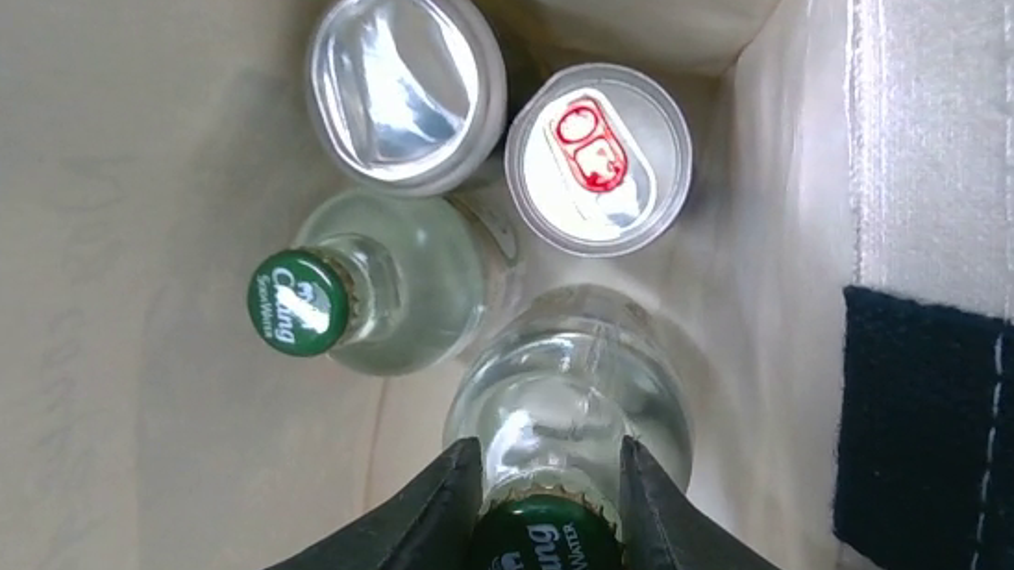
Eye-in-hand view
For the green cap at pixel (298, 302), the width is 1.0 in.
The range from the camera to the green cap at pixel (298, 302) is 7.1 in.
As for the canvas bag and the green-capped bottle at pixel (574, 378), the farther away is the canvas bag.
